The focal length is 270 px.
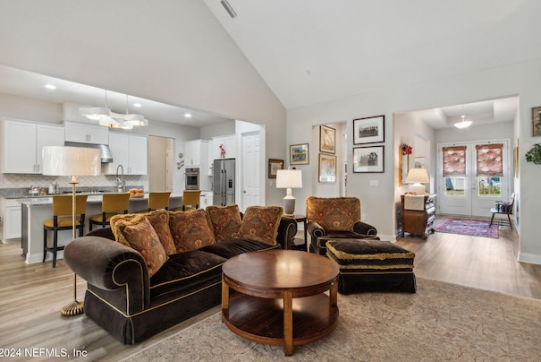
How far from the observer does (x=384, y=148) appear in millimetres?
4930

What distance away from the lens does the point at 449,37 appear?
3.69 m

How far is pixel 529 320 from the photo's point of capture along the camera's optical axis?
7.20 ft

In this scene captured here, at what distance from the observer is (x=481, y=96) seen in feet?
13.1

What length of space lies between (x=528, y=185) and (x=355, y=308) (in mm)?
3309

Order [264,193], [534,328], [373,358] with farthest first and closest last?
[264,193] → [534,328] → [373,358]

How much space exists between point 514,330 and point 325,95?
15.1 feet

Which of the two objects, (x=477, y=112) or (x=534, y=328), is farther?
(x=477, y=112)

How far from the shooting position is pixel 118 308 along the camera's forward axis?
6.49ft

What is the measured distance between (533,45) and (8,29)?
611cm

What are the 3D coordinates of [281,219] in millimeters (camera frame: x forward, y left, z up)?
(3381, -139, -478)

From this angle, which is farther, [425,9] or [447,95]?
[447,95]

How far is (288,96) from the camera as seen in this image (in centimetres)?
590

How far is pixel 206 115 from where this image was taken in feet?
22.9

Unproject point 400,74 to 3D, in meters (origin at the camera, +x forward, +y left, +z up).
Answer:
(4.53, -2.22, 1.81)

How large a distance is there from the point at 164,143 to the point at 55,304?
23.7 ft

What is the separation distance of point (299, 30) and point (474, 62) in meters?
2.68

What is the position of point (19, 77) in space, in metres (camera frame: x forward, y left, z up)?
(4.54, 4.20, 1.73)

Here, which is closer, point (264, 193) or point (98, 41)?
point (98, 41)

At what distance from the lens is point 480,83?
158 inches

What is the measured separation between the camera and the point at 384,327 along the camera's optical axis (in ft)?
6.90

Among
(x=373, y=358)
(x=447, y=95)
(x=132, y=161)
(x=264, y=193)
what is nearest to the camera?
(x=373, y=358)

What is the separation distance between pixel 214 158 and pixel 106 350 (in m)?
6.02
